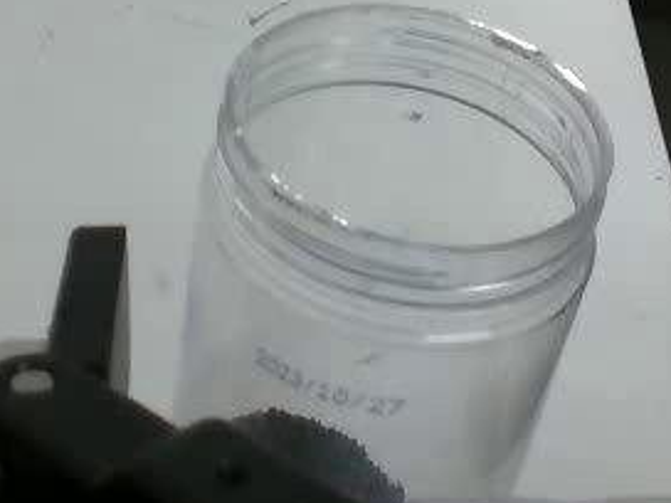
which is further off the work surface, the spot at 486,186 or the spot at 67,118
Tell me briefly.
Of the spot at 486,186 and the spot at 67,118, the spot at 486,186 is higher.
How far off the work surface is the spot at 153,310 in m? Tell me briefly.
The spot at 153,310 is 0.00m above the work surface.
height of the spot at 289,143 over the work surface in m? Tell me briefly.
The spot at 289,143 is 0.16m above the work surface.
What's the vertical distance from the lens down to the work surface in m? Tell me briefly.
The lens's height over the work surface is 0.32m.
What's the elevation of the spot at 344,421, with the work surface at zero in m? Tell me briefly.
Measured up from the work surface, the spot at 344,421 is at 0.14m.
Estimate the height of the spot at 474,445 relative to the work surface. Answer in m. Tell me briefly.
Relative to the work surface, the height of the spot at 474,445 is 0.13m.
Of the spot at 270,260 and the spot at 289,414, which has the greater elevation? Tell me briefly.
Of the spot at 270,260 and the spot at 289,414, the spot at 270,260 is higher.
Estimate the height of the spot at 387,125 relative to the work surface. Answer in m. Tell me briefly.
Measured up from the work surface, the spot at 387,125 is at 0.16m.
